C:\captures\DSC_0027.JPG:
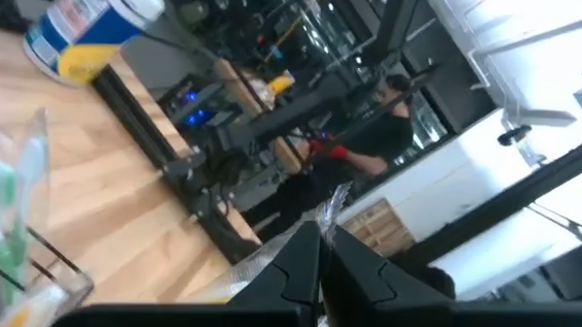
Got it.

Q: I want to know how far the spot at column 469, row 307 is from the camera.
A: 0.03 metres
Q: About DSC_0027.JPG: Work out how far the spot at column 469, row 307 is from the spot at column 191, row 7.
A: 5.13 metres
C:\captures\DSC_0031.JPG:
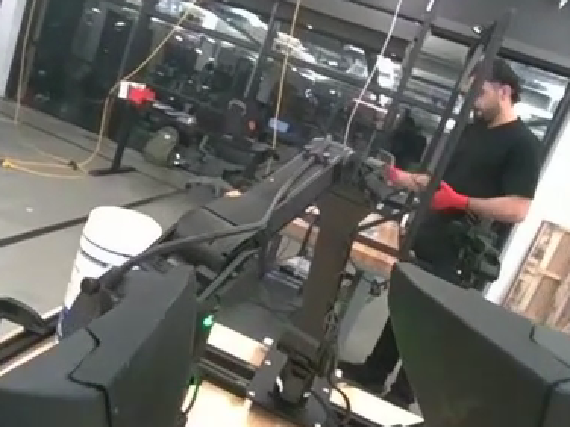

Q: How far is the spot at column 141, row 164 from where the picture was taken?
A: 5.16 metres
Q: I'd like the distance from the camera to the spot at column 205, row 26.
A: 4.76 metres
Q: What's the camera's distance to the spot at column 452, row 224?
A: 2.04 metres
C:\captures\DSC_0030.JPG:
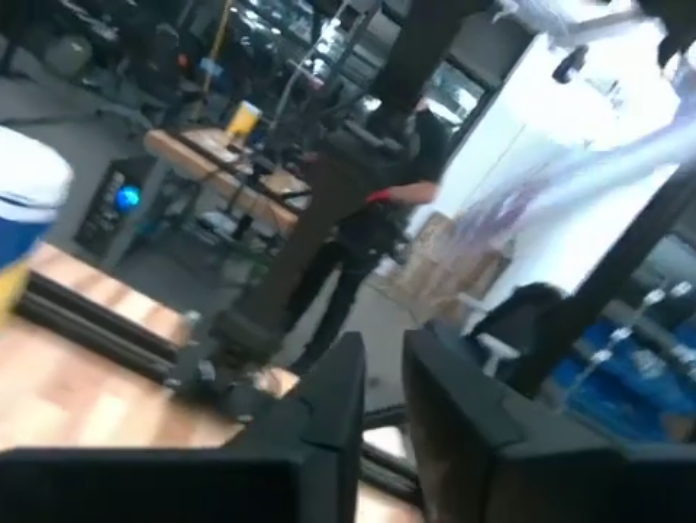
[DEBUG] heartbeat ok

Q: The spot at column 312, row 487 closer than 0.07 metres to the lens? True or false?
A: true
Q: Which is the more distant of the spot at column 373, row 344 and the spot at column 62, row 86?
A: the spot at column 62, row 86
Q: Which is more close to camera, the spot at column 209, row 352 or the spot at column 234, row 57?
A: the spot at column 209, row 352
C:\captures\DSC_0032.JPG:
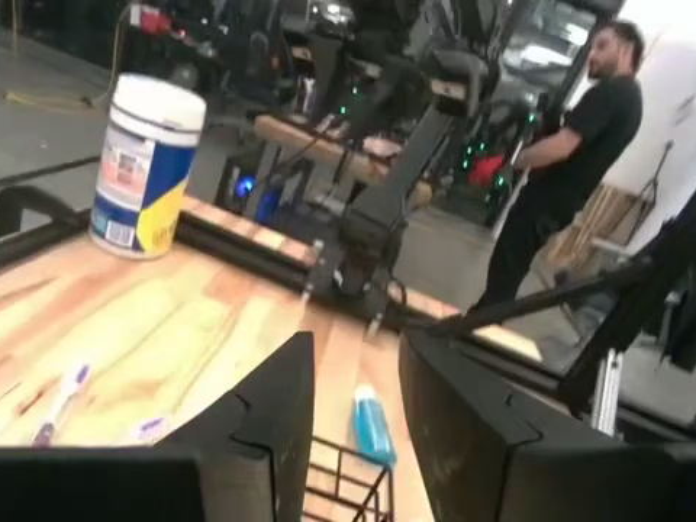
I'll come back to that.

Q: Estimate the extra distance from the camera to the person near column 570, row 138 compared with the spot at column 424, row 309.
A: 1.19 metres
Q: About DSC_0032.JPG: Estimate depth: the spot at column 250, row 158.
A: 2.55 metres
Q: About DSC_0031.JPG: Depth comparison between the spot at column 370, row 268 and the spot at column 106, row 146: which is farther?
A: the spot at column 106, row 146
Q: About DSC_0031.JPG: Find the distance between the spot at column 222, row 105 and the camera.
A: 4.79 metres
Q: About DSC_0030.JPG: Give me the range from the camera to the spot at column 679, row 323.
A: 4.65 metres
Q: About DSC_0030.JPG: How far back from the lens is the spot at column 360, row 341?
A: 0.10 metres
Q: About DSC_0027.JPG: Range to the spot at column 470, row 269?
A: 4.04 metres
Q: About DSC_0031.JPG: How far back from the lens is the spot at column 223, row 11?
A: 4.73 metres
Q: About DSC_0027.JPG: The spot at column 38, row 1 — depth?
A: 2.31 metres
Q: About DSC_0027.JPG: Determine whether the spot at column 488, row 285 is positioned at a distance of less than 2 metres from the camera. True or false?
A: false
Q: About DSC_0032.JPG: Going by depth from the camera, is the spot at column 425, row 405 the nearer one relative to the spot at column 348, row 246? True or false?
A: true
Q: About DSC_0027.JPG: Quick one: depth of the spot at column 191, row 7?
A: 4.51 metres
